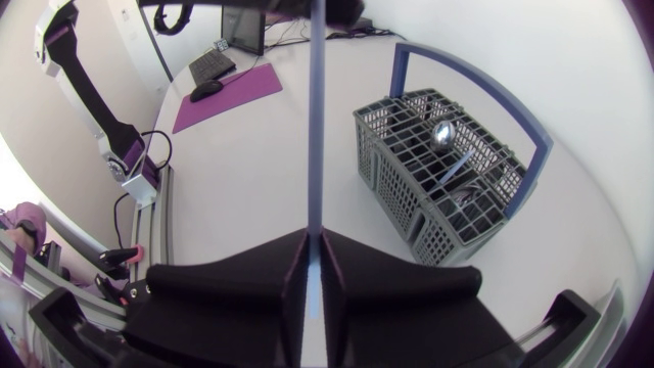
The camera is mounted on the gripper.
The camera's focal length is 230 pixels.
### i need the depth for the spot at pixel <258, 51>
(1) 571 mm
(2) 816 mm
(2) 816 mm

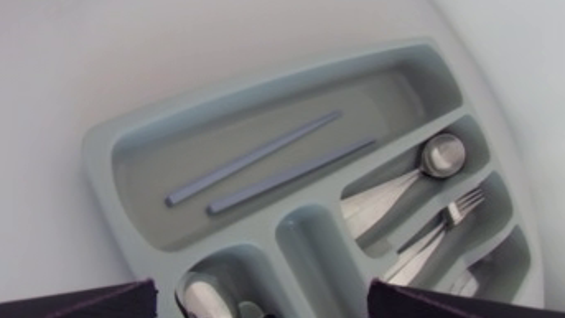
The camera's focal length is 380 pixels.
### i need the depth for the spot at pixel <45, 185>
(1) 110 mm
(2) 575 mm
(3) 191 mm
(4) 331 mm
(3) 191 mm

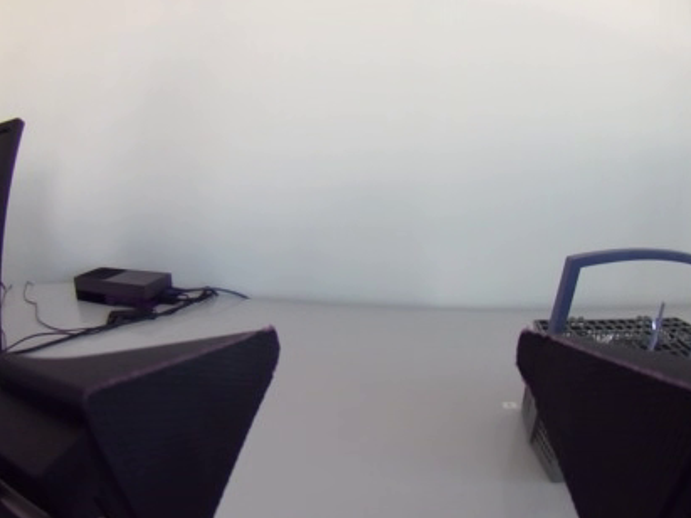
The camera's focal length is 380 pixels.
### i need the depth for the spot at pixel <547, 281>
(1) 418 mm
(2) 1406 mm
(3) 767 mm
(4) 228 mm
(3) 767 mm

